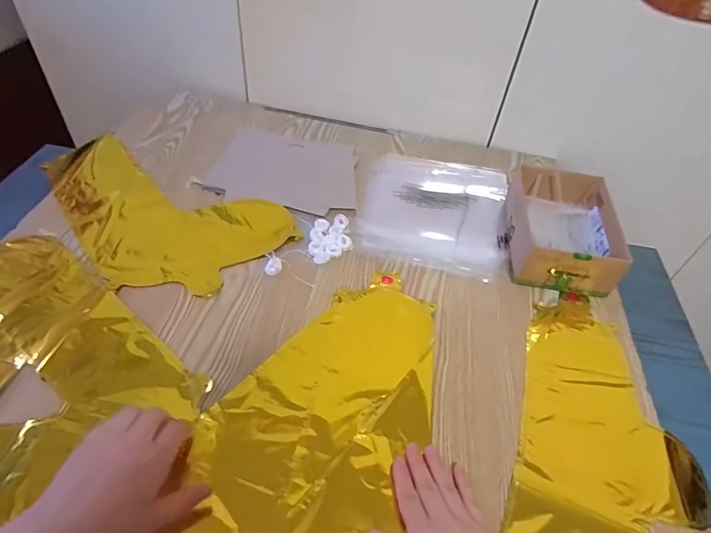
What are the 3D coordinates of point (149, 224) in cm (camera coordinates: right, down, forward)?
(-28.4, -5.8, 61.9)

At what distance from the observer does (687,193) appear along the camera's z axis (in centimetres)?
84.2

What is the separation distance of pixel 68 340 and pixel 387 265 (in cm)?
37.9

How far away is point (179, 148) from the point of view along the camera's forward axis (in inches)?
29.21

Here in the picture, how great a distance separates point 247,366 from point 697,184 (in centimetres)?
86.0

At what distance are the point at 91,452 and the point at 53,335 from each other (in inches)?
7.77

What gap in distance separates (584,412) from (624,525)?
10.6 cm

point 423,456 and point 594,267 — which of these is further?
point 594,267

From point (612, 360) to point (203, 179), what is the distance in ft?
1.986

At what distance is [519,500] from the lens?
411 millimetres

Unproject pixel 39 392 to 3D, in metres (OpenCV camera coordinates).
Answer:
(-0.312, 0.125, 0.445)

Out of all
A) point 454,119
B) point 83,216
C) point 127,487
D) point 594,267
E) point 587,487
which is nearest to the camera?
point 127,487

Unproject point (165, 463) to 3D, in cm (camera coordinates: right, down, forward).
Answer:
(-15.0, 15.6, 35.5)

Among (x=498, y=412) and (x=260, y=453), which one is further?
(x=498, y=412)

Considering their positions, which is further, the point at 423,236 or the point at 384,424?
the point at 423,236

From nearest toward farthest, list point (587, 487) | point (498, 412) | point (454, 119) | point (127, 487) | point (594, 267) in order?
point (127, 487) → point (587, 487) → point (498, 412) → point (594, 267) → point (454, 119)

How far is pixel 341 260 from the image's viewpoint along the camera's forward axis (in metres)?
0.595

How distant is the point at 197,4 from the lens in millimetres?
978

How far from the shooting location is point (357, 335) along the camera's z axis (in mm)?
514

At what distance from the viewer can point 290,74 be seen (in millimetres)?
848

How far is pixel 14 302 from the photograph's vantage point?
0.511m

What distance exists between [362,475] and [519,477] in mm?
149

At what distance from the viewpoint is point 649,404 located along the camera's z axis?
0.488 meters
